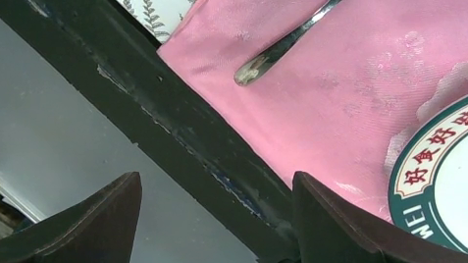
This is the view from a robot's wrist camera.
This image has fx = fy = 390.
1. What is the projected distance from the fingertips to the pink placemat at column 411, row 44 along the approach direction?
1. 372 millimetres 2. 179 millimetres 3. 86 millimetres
3
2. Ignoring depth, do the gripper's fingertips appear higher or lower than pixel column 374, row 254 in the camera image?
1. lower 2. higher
2
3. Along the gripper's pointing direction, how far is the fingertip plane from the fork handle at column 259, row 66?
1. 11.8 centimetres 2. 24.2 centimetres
1
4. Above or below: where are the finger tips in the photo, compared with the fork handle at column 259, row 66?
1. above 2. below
2
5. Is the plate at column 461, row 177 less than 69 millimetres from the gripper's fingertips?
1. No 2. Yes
1
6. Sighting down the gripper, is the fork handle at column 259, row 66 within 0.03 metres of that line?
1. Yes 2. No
2
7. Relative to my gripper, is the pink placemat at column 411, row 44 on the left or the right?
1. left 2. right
2
